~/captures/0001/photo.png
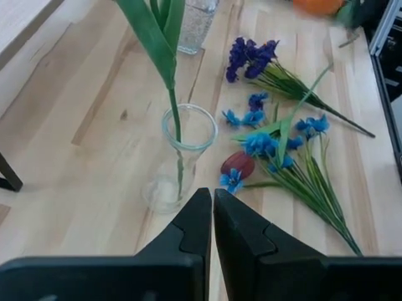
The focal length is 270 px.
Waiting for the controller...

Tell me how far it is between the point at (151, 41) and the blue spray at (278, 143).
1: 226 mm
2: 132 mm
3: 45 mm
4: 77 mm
1: 226 mm

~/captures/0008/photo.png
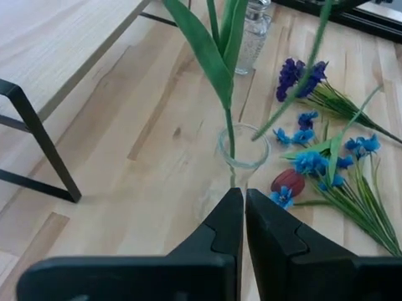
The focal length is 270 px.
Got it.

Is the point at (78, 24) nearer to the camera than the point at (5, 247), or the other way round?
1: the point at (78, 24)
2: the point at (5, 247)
1: the point at (78, 24)

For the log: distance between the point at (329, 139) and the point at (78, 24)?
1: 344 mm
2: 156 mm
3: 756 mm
1: 344 mm

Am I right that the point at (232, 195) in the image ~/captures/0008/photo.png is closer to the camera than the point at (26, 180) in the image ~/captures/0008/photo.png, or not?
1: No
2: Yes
2: Yes

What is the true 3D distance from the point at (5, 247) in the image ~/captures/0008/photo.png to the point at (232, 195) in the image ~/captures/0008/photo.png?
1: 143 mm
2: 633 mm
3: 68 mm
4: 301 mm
4: 301 mm

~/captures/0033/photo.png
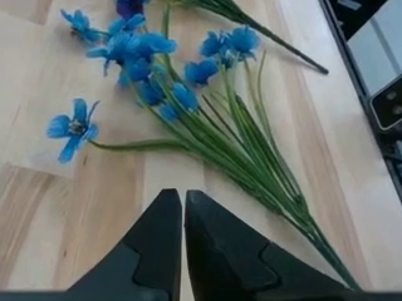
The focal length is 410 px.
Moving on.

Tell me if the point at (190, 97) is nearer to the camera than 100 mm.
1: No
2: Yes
1: No

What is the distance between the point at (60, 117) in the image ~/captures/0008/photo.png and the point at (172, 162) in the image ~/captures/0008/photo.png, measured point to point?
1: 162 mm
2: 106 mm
1: 162 mm

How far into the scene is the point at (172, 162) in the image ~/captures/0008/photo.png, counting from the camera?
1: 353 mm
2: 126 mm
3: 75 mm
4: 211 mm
1: 353 mm

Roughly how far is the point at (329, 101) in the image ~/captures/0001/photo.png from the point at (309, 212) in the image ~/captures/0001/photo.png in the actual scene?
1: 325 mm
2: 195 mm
2: 195 mm

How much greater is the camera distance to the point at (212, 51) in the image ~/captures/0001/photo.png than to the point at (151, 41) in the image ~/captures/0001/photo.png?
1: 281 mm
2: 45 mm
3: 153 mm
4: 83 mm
1: 281 mm

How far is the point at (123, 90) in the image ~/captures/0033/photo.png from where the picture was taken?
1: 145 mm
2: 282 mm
2: 282 mm

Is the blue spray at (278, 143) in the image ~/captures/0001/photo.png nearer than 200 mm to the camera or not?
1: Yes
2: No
2: No

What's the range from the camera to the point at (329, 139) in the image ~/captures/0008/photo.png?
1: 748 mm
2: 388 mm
2: 388 mm

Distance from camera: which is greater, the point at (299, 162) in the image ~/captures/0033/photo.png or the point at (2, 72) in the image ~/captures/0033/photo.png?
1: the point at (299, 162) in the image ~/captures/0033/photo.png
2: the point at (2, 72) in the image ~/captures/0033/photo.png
1: the point at (299, 162) in the image ~/captures/0033/photo.png

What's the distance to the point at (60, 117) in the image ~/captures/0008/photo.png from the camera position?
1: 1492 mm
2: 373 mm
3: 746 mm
2: 373 mm

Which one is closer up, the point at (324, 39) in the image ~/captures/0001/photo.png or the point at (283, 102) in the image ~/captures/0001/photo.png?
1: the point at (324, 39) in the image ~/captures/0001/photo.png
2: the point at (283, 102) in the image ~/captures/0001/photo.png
2: the point at (283, 102) in the image ~/captures/0001/photo.png

